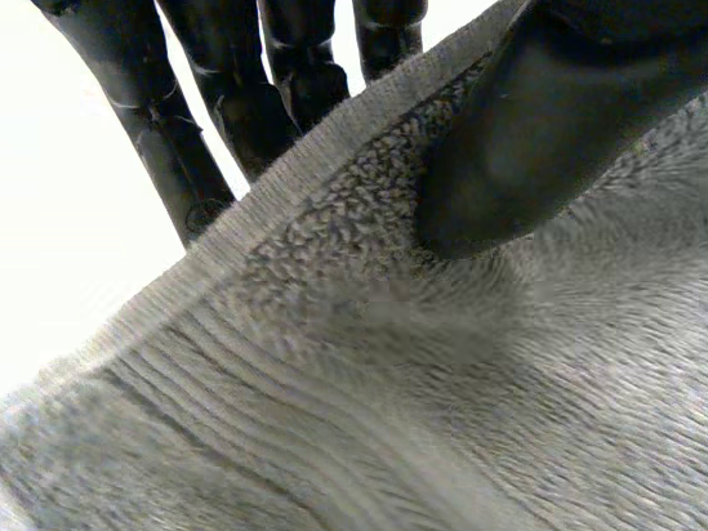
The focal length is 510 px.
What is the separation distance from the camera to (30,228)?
49.6cm

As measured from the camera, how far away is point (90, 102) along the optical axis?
1.673 feet

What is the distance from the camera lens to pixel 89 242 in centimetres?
52.8

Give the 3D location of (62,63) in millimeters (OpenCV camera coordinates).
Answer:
(-279, -194, 490)

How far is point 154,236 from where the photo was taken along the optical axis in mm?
486

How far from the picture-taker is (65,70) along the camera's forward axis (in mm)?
492

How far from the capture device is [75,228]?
51.9cm

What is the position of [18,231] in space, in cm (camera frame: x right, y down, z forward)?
(-32.1, -3.3, 49.1)

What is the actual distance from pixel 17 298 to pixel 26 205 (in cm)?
9.0

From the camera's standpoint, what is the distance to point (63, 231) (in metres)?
0.51

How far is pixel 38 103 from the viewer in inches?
19.02

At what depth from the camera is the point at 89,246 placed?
1.731 ft

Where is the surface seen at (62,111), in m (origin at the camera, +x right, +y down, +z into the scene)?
(-0.283, -0.150, 0.496)
